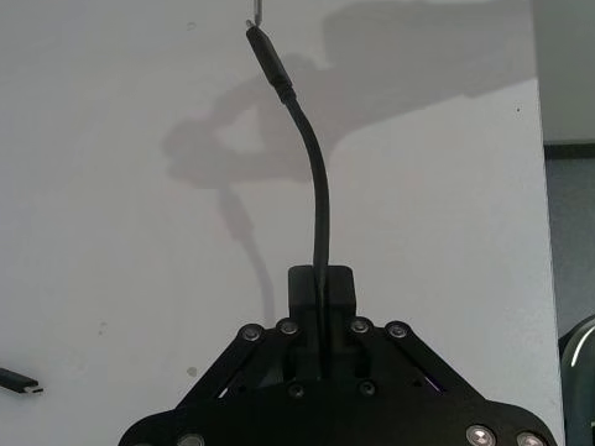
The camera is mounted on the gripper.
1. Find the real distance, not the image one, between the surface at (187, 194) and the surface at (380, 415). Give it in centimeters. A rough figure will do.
21 cm
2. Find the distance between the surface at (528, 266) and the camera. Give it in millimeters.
252 mm
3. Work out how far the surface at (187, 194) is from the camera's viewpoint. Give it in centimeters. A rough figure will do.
29 cm
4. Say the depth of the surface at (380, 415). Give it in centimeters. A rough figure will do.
11 cm
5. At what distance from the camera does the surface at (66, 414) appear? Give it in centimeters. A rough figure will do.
23 cm
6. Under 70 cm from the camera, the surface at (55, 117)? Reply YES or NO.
YES
